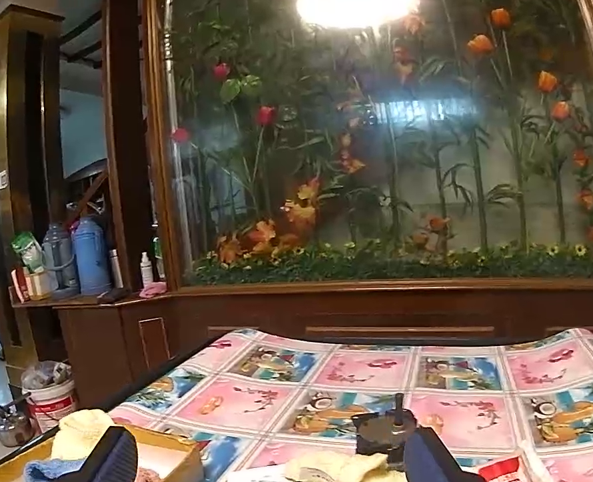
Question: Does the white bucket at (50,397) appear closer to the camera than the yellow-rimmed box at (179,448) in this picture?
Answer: No.

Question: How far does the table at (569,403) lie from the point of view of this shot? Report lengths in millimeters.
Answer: 400 mm.

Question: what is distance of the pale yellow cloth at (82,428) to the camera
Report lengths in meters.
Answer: 0.364 m.

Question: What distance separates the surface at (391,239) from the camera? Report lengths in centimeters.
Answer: 143.6 cm.

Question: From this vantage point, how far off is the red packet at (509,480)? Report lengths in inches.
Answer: 9.6 in.

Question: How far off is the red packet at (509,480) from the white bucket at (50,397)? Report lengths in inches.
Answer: 78.8 in.

